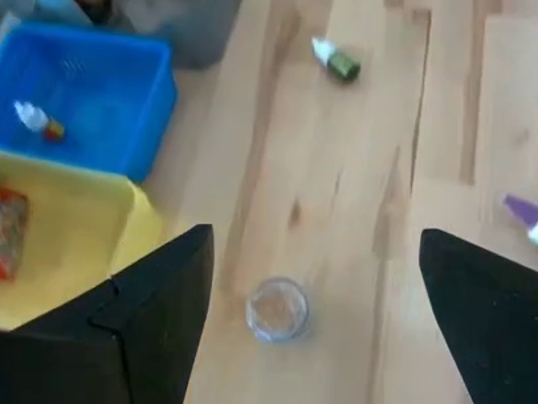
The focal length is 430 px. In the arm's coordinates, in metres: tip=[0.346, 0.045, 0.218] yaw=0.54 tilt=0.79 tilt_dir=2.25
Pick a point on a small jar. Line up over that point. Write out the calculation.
Small jar: pixel (276, 309)
Spot straight below the gripper: (336, 321)
Error right in the picture ≈ -0.034 m
Error up in the picture ≈ 0.003 m
Picture right, in the arm's axes = (cos(yaw), sin(yaw)) = (cos(0.54), sin(0.54)) = (0.858, 0.514)
Picture up, in the arm's axes = (-sin(yaw), cos(yaw)) = (-0.514, 0.858)
Move = error right · picture right + error up · picture up = -0.034 · (0.858, 0.514) + 0.003 · (-0.514, 0.858) = (-0.031, -0.015) m
Target = tip + move = (0.346, 0.045) + (-0.031, -0.015) = (0.315, 0.030) m
Length of the move = √((-0.031)² + (-0.015)²) = 0.034 m
Lined up already (within 0.02 m)? 0.034 ≥ 0.02, so no
